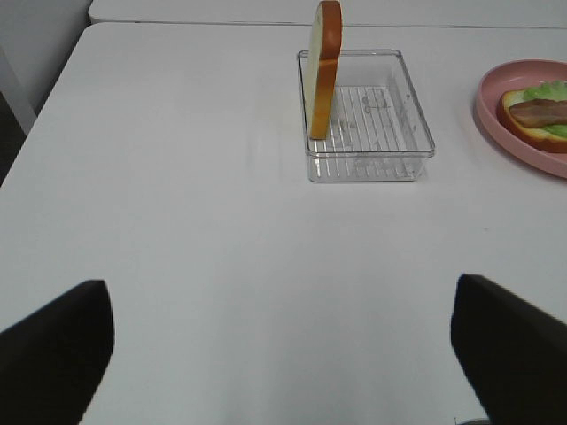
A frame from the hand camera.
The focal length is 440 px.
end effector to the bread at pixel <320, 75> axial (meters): 0.371
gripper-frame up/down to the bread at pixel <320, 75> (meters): 0.025 up
